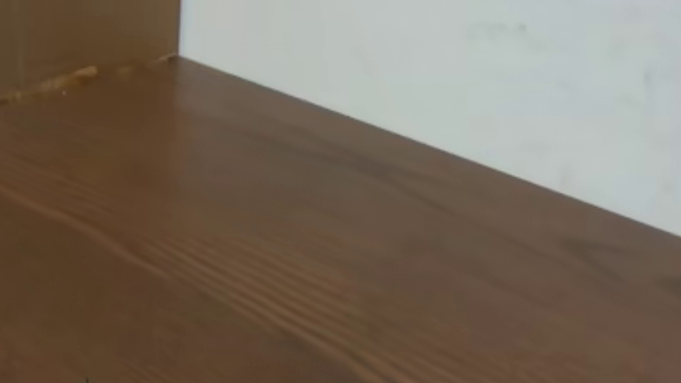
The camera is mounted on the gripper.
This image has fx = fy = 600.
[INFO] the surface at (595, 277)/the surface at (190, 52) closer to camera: The surface at (595, 277)
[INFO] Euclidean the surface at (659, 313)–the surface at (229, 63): 54cm
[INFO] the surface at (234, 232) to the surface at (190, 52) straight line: 39cm
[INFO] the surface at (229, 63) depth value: 74cm
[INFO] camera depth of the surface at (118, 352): 33cm
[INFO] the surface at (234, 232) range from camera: 45cm
